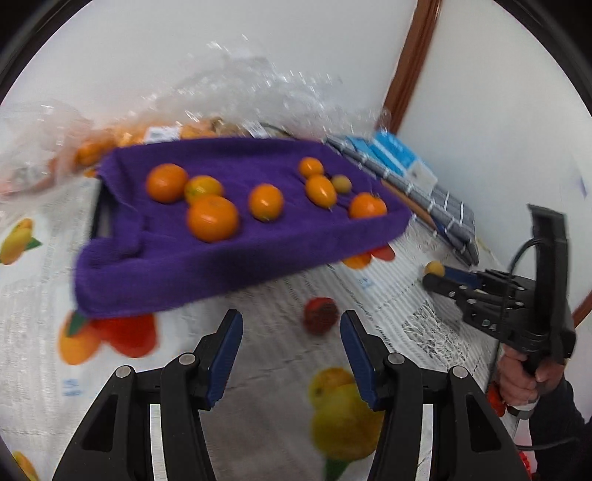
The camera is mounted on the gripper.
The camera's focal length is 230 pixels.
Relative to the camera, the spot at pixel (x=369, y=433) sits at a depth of 4.0 in.
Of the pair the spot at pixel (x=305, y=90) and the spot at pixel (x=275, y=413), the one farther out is the spot at pixel (x=305, y=90).
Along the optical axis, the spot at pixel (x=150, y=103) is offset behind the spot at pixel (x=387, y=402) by 8.0 in.
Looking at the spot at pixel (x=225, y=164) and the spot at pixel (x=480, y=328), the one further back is the spot at pixel (x=225, y=164).
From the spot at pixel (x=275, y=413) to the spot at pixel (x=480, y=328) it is 6.2 in.
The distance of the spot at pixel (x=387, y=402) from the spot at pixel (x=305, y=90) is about 21.1 in.
